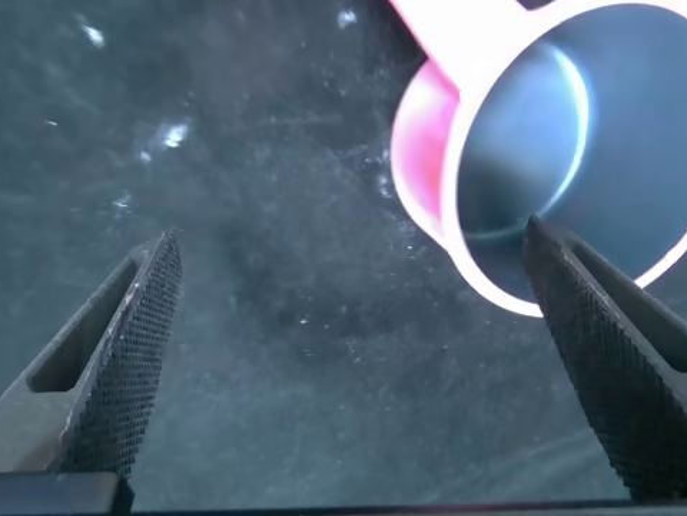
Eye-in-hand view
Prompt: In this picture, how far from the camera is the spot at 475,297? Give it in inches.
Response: Approximately 7.5 inches.

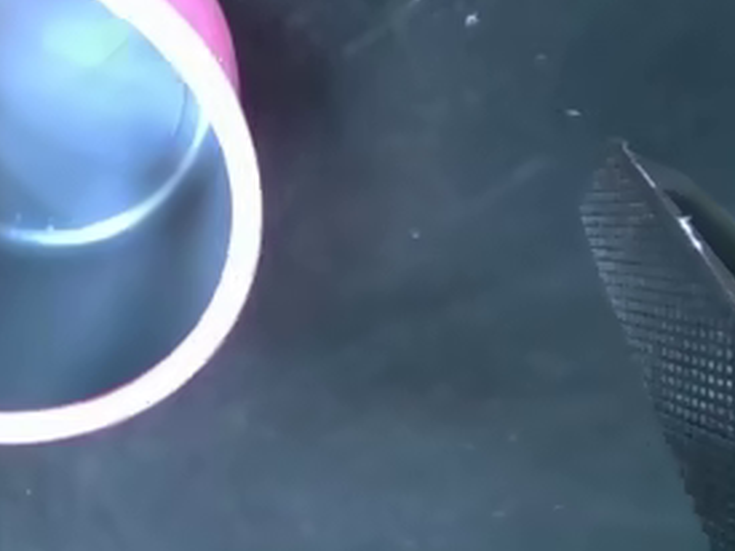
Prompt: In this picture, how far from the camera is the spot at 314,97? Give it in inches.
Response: Approximately 6.8 inches.

